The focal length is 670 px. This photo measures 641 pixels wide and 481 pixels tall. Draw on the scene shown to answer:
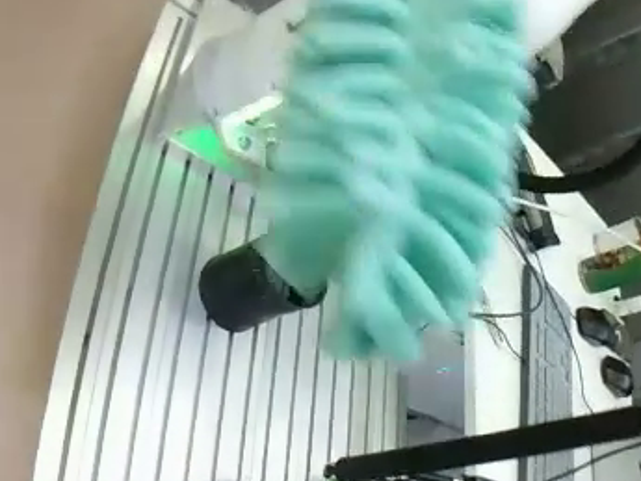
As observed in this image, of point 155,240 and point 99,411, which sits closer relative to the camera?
point 99,411

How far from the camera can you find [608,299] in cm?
120.8

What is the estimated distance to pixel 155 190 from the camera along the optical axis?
654 millimetres

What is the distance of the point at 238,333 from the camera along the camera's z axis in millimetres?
680

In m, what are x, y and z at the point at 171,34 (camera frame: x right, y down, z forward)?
(-0.170, -0.235, 0.730)

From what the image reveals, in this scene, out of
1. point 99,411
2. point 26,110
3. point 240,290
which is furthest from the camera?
point 240,290

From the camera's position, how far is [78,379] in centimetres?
54.0

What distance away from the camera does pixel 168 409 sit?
596 mm

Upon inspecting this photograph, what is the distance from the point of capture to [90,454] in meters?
0.52

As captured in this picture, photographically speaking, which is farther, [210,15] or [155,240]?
[210,15]

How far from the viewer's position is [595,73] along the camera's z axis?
3085mm

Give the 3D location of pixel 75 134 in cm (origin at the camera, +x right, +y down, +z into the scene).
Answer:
(-16.4, -7.3, 42.8)

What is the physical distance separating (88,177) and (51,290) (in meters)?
0.08

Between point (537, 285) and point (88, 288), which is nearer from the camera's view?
point (88, 288)

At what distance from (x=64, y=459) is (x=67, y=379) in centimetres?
6.7

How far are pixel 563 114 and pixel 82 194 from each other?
309.2 cm

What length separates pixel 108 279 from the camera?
1.941ft

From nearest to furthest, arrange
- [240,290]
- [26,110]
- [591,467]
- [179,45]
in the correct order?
[26,110] → [240,290] → [179,45] → [591,467]

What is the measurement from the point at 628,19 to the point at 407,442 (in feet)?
9.60

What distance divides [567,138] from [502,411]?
2562mm

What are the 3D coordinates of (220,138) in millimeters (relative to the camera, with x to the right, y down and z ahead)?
(-104, -106, 686)

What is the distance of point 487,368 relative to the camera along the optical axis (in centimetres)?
81.1

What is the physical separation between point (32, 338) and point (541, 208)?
85.1 centimetres
